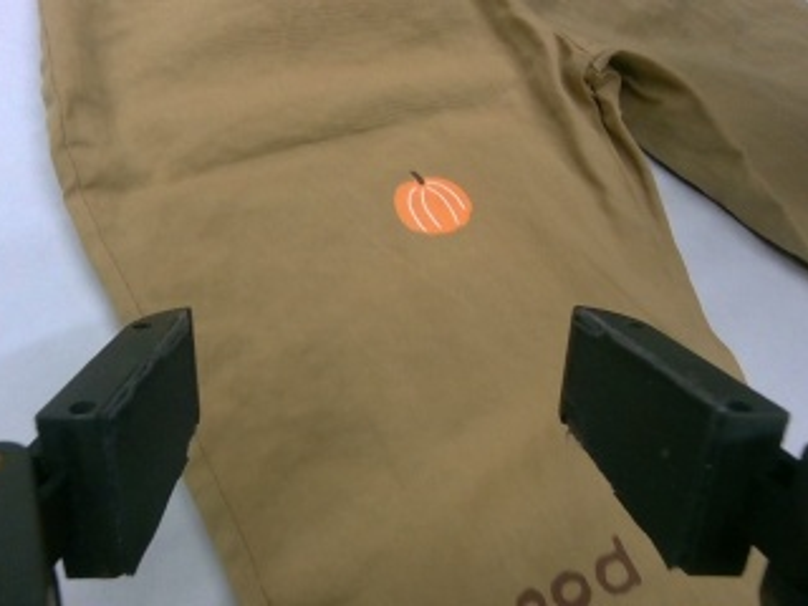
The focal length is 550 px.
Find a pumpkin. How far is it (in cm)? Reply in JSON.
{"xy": [430, 203], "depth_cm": 18.4}
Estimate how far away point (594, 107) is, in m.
0.21
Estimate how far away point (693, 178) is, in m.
0.21
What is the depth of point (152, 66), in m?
0.19
